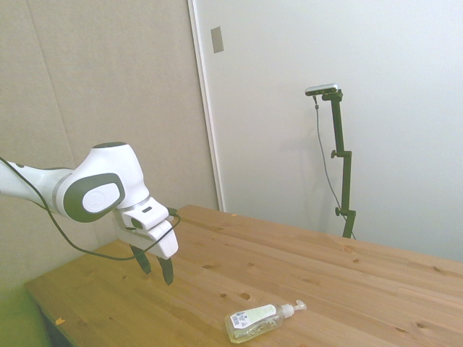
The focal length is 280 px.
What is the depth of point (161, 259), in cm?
63.4
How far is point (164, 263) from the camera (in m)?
0.65
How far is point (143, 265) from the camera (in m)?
0.72
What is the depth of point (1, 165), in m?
0.50
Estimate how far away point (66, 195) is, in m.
0.50
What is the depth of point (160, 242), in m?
0.59
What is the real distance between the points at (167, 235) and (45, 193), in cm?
25.0
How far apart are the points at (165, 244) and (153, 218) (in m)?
0.06
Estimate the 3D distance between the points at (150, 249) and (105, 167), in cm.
20.7
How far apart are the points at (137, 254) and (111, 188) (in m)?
0.24
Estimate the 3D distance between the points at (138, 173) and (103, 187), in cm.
8.8
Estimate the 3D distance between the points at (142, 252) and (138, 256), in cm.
1.3
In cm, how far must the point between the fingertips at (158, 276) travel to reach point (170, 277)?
5.1
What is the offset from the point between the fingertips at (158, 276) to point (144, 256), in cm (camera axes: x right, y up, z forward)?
-3.9, 4.5, 1.1
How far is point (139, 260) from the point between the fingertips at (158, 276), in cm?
6.2
